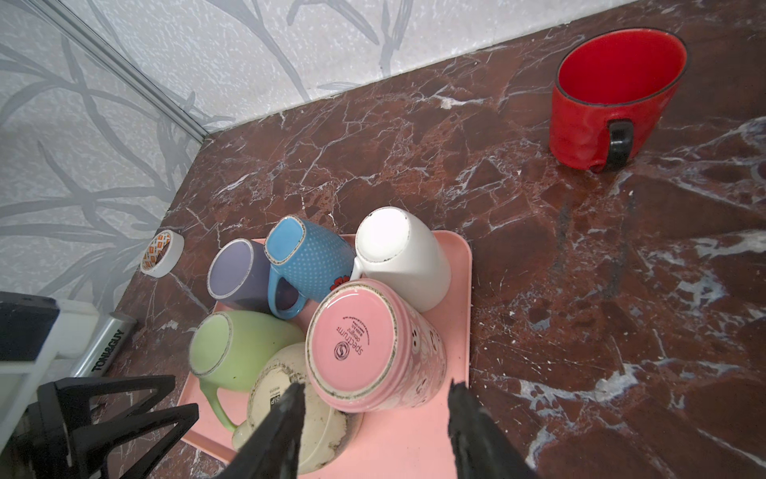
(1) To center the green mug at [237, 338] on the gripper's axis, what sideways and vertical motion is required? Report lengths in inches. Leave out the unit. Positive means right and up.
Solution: -5.1, -4.3
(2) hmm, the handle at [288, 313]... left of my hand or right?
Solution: left
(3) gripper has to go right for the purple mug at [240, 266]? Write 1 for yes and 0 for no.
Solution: 0
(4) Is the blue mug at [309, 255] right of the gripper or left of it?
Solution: left
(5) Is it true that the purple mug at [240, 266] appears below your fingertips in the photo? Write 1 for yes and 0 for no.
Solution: 0
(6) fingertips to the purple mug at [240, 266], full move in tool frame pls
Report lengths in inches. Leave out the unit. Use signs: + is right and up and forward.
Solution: -6.1, -3.3, 8.5
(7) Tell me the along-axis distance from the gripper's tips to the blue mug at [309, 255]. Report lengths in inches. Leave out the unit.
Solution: 7.1
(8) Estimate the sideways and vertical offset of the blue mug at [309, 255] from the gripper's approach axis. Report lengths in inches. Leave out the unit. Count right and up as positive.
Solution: -2.4, -1.9
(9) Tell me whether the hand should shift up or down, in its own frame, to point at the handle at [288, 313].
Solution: down
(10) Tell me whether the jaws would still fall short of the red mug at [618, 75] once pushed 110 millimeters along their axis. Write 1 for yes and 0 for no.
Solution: 1
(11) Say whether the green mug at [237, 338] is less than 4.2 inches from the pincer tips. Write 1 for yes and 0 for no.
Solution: 0
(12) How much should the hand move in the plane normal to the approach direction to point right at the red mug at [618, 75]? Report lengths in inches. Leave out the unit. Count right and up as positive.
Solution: 9.8, 4.1
